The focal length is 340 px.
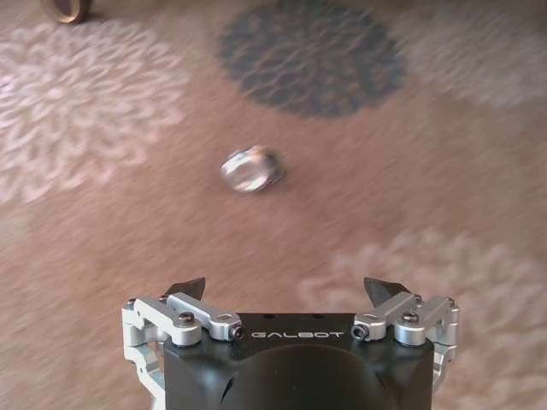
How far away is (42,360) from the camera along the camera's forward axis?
37.0cm

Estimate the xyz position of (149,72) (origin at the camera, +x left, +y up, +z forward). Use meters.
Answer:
(0.215, 0.247, 0.602)

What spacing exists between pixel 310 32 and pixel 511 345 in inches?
24.73

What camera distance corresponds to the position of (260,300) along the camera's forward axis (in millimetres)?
411

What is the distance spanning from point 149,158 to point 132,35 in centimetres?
31.2

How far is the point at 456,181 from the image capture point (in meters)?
0.51

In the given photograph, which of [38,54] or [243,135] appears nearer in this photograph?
[243,135]

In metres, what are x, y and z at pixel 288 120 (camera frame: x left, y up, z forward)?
(-0.033, 0.147, 0.557)

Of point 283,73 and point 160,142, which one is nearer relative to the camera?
point 160,142

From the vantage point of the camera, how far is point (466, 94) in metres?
0.60

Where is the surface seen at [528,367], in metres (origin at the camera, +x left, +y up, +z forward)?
(-0.302, -0.186, 0.384)

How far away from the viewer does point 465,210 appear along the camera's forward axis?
0.48 m

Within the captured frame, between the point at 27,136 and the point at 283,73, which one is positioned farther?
the point at 283,73

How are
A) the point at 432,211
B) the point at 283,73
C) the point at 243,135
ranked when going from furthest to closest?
the point at 283,73 > the point at 243,135 > the point at 432,211

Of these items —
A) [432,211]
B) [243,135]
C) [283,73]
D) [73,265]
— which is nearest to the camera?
[73,265]

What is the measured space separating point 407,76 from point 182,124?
422 millimetres

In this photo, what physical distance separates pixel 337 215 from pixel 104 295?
1.050ft

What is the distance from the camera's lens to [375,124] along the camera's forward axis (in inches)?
22.03

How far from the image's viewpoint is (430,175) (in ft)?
1.68

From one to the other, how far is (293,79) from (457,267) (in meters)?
0.41

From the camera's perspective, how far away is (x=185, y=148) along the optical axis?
20.53 inches

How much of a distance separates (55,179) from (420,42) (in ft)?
2.34

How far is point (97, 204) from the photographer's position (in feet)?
1.53
